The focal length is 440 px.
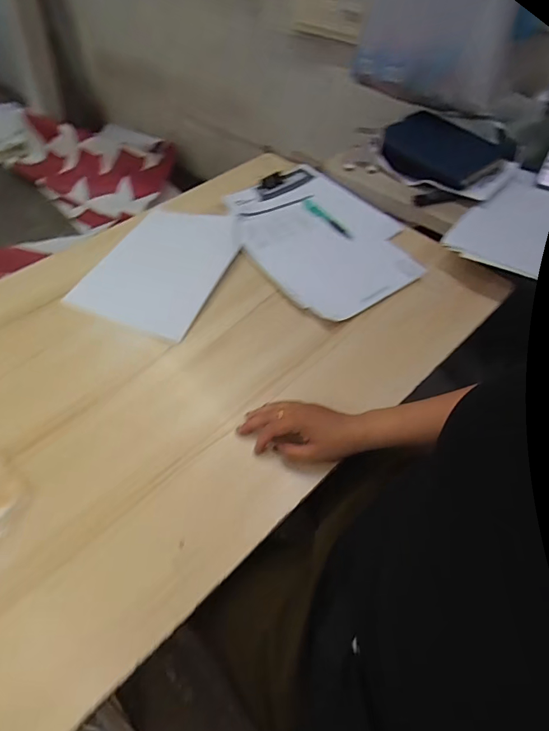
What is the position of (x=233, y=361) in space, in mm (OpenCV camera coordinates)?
(-59, -6, 632)

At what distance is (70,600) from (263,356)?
0.374 metres

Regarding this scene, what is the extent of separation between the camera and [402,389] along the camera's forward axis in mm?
613

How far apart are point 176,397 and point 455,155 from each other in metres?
0.669

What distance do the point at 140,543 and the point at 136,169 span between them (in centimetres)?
245.9

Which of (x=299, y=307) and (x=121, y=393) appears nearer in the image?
(x=121, y=393)

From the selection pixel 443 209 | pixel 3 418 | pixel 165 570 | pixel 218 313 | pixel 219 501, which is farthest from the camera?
pixel 443 209

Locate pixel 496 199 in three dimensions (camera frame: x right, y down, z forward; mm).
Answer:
(384, -287, 756)

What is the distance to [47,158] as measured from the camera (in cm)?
231.4

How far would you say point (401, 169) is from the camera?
0.825 m

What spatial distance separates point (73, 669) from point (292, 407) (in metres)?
0.343

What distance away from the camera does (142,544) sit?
0.485 meters

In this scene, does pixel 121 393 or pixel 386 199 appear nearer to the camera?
pixel 121 393

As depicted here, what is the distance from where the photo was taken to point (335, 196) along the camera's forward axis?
83.9cm

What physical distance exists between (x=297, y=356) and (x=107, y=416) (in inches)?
10.81

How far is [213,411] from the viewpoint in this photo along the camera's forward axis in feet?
1.925

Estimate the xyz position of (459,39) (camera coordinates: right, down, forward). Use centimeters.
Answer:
(33.5, -59.1, 79.3)

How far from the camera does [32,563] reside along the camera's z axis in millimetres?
461

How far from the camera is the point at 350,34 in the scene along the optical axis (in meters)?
1.310

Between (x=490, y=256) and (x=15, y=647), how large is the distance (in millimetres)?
765

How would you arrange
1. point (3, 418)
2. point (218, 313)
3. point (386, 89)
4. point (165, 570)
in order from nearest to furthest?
point (165, 570) → point (3, 418) → point (218, 313) → point (386, 89)

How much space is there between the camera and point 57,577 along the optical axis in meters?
0.456
